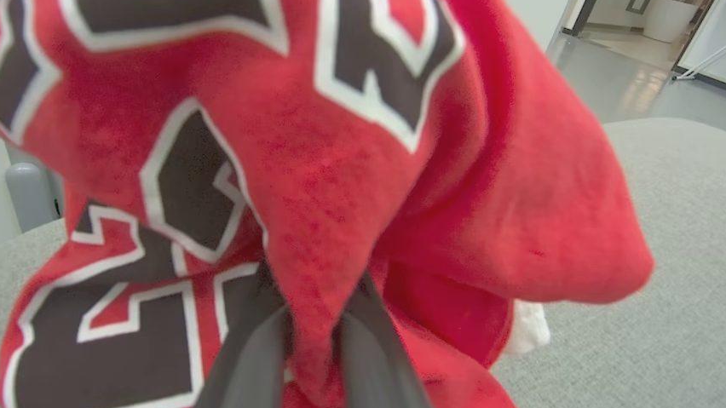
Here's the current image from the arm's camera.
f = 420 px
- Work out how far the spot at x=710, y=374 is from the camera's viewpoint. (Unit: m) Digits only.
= 0.230
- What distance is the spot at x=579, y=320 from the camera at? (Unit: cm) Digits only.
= 23.8
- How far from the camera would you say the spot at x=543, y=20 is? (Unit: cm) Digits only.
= 84.8
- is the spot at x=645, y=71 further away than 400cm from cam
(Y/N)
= N
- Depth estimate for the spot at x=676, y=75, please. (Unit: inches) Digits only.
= 108.5
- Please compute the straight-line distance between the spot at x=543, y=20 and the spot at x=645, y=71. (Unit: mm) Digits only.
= 2367
